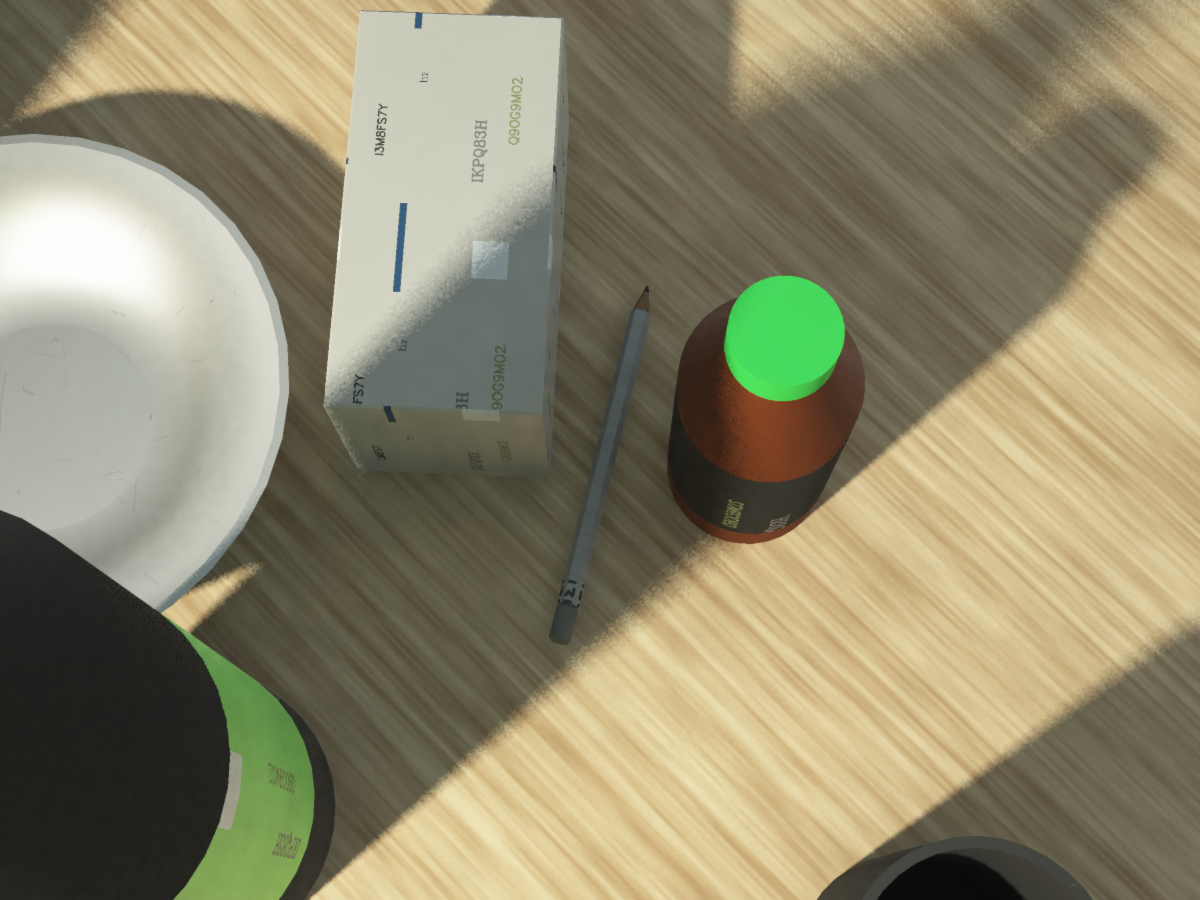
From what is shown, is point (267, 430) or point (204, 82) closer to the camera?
point (267, 430)

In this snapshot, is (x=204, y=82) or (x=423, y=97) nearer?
(x=423, y=97)

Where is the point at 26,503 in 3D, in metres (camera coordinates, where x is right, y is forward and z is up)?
(-0.188, 0.558, -0.018)

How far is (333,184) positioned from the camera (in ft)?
1.945

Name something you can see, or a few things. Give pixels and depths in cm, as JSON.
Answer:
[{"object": "bottle", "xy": [762, 410], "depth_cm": 45.1}, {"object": "pencil", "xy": [601, 472], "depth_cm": 55.7}]

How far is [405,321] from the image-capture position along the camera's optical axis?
502 millimetres

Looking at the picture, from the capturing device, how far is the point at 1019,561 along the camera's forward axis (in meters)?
0.555

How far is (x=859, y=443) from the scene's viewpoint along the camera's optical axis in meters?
0.566

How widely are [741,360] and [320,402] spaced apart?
0.189 m

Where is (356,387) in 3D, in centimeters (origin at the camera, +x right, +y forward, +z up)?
(-7.1, 49.6, 1.8)

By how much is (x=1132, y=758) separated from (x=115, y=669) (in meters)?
0.349

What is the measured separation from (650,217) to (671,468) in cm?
9.9

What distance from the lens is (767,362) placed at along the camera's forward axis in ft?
1.423

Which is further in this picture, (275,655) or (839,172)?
(839,172)

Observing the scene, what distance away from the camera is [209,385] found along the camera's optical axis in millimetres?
564

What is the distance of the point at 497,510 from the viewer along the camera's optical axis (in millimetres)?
561

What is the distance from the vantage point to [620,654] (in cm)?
54.8

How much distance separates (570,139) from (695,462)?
0.512ft
